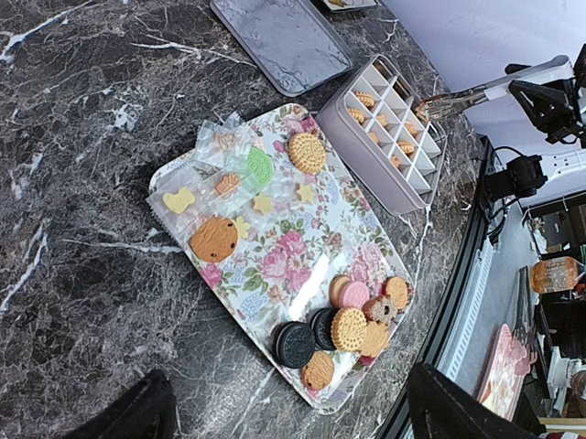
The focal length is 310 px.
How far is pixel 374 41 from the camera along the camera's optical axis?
52.9 cm

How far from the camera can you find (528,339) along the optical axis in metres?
0.559

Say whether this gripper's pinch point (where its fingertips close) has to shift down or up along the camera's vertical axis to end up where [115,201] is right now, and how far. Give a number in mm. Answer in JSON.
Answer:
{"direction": "up", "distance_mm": 70}

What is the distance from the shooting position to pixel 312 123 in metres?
0.358

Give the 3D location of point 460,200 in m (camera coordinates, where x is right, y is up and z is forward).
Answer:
(0.346, 0.040, 0.555)

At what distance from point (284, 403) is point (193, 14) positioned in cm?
45.4

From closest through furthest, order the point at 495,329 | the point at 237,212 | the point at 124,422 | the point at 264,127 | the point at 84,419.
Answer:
1. the point at 124,422
2. the point at 84,419
3. the point at 237,212
4. the point at 264,127
5. the point at 495,329

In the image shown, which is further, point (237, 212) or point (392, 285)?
point (392, 285)

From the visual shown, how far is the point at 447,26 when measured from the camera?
2.011 ft

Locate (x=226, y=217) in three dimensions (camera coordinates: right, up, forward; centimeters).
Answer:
(-5.2, 0.4, 27.9)

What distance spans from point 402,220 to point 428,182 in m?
0.067

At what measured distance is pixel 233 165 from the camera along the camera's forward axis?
0.283 meters

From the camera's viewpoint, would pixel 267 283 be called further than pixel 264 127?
No

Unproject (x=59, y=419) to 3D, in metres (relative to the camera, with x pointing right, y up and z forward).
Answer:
(-0.179, -0.157, 0.169)

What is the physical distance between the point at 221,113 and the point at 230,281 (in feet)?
0.561

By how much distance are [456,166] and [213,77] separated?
50.9 centimetres

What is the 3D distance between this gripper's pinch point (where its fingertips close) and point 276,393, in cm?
21.6

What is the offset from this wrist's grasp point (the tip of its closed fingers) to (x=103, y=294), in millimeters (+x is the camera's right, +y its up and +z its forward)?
(-147, -4, 125)

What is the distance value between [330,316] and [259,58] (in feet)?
1.018

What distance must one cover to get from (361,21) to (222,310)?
58.1cm

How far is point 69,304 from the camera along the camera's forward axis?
0.656 ft

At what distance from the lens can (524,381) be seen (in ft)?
2.012

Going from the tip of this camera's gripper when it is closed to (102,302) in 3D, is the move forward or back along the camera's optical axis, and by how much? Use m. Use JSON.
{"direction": "forward", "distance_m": 0.123}

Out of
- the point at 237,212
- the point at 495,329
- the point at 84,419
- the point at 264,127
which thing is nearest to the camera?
the point at 84,419

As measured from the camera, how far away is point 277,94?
0.360 meters

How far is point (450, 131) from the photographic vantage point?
24.08 inches

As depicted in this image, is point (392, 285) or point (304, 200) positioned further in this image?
point (392, 285)
